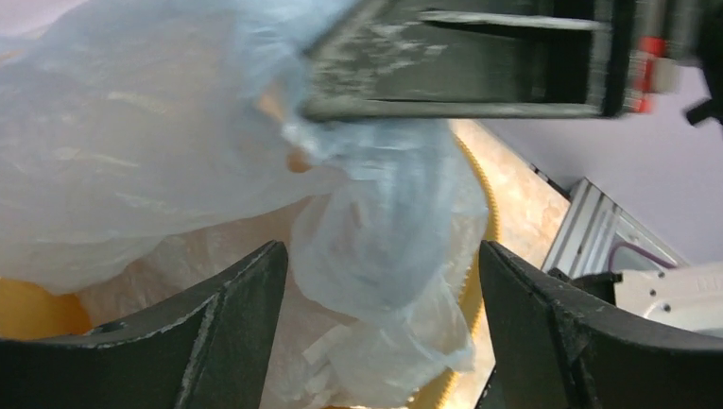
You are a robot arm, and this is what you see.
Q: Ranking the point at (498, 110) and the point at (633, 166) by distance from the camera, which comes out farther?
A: point at (633, 166)
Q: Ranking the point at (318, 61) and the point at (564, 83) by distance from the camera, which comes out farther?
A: point at (564, 83)
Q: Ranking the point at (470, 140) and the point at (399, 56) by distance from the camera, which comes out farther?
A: point at (470, 140)
